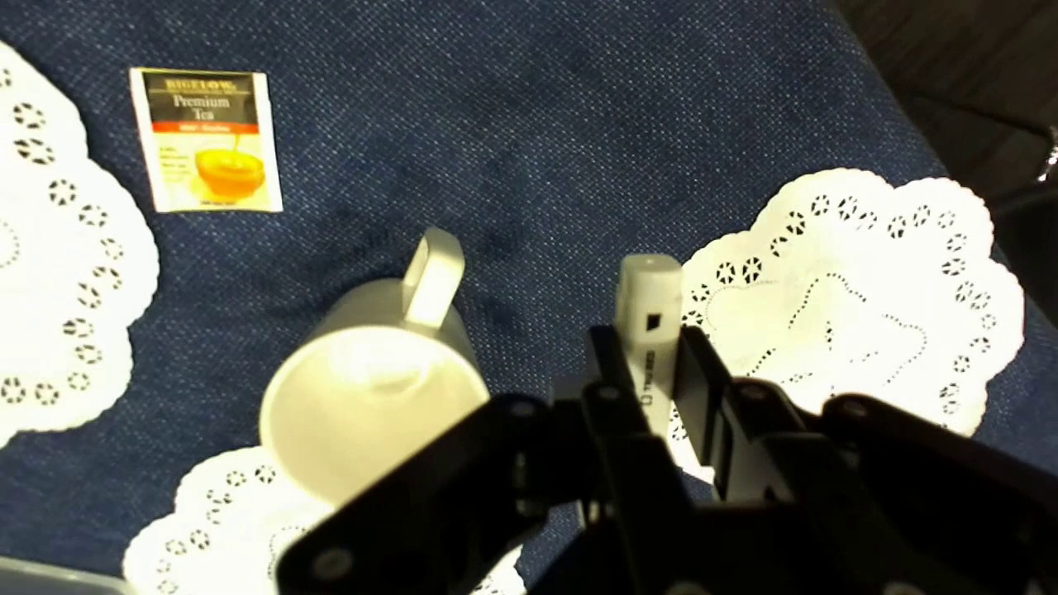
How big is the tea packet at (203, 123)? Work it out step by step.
Real size ≈ 6.3 cm
Opposite edges: (197, 70), (214, 210)
Size in pixels = √((214 - 197)² + (210 - 70)²) = 141 px
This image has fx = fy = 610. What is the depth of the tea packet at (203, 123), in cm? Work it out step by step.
Distance from the camera = focal length · real size / size in pixels = 610 · 6.3 / 141 = 27.3 cm
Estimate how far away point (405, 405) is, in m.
0.33
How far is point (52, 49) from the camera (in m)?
0.26
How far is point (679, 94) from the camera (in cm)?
31.8
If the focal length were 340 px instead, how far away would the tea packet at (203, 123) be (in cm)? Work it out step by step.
Distance from the camera = focal length · real size / size in pixels = 340 · 6.3 / 141 = 15.2 cm
